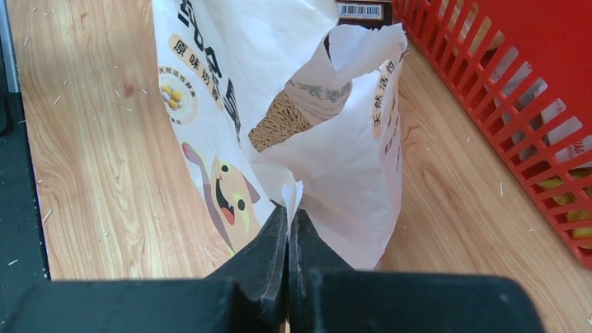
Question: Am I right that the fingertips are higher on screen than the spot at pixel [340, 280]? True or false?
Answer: True.

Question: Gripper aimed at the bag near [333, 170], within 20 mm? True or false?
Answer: False.

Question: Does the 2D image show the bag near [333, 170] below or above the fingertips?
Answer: Above.

